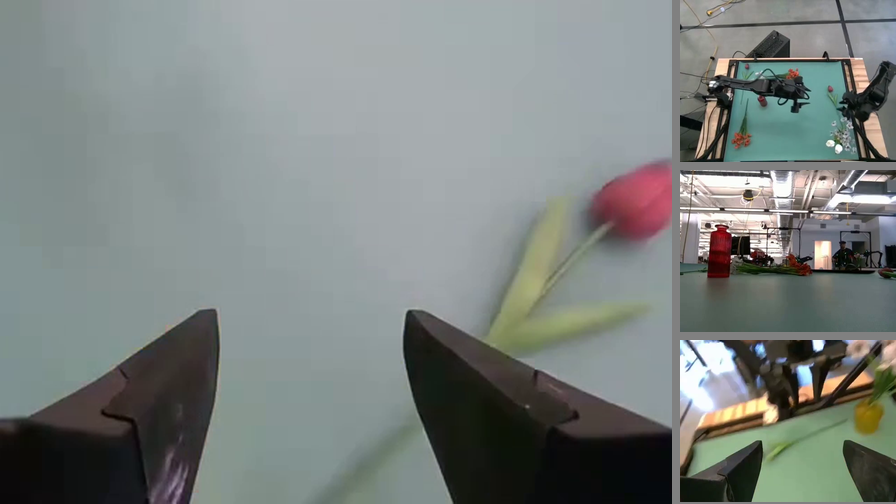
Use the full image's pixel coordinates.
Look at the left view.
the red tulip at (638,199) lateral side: right
